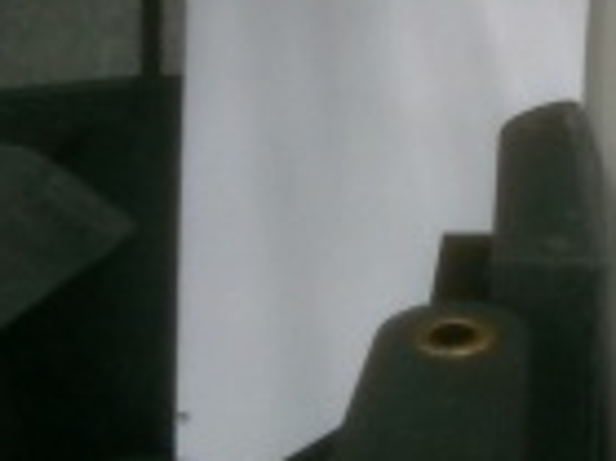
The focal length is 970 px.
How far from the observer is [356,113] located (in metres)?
0.31

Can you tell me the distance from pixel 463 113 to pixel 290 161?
0.06m

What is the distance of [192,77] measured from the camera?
32.8 cm

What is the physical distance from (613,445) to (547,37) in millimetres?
255

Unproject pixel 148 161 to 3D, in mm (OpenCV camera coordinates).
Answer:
(-62, -29, 420)

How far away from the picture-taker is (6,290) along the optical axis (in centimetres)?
37.9

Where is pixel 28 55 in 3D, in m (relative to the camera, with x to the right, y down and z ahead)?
(-0.323, -0.214, 1.241)

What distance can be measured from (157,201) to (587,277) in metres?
0.34

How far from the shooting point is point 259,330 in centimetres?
27.8

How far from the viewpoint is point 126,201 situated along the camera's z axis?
405 mm

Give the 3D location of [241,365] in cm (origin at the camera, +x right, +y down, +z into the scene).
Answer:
(-1.6, 3.5, 27.4)

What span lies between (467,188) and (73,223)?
0.17m

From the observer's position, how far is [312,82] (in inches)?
12.54

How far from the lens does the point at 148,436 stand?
350 millimetres

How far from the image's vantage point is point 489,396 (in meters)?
0.06

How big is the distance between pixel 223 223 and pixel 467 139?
77 millimetres

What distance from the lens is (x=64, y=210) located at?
0.40 metres
